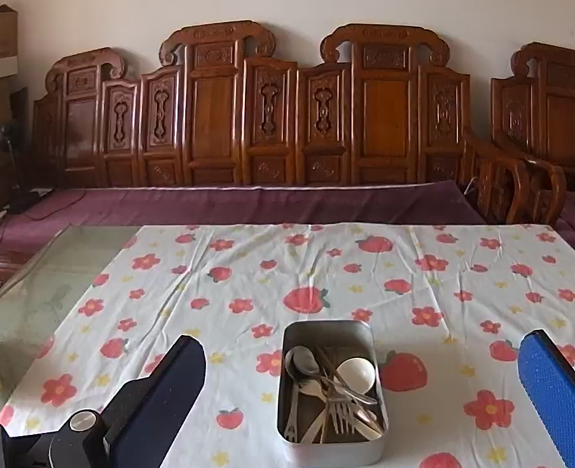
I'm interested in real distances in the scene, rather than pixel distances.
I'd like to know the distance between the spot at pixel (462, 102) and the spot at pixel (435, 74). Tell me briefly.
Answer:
159 mm
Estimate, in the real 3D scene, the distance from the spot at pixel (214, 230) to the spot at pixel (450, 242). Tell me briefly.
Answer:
Approximately 561 mm.
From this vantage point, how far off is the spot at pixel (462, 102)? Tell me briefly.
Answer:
Roughly 1401 mm from the viewpoint.
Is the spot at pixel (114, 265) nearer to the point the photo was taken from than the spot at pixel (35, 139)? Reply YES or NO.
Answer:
YES
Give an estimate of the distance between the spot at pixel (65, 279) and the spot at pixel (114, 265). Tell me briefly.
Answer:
Straight line: 126 mm.
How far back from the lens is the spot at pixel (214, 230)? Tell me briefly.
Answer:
Maybe 955 mm.
